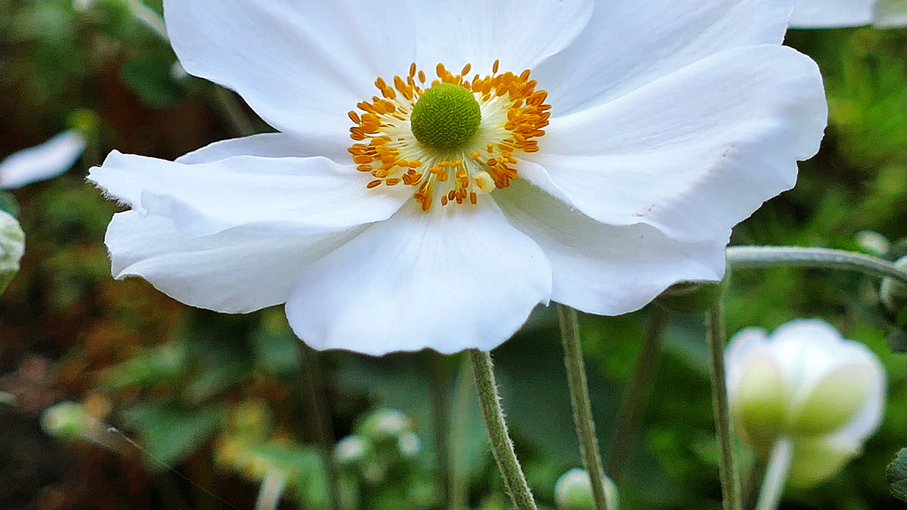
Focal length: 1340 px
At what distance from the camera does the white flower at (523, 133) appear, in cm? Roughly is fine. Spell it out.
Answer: Fourteen centimetres
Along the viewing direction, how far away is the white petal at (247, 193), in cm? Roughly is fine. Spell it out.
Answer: Thirteen centimetres
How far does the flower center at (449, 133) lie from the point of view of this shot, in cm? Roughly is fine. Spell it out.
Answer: Fourteen centimetres
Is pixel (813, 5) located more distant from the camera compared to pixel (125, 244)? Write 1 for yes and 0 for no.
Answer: 1
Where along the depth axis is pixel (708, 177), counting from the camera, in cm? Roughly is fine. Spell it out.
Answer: Twelve centimetres
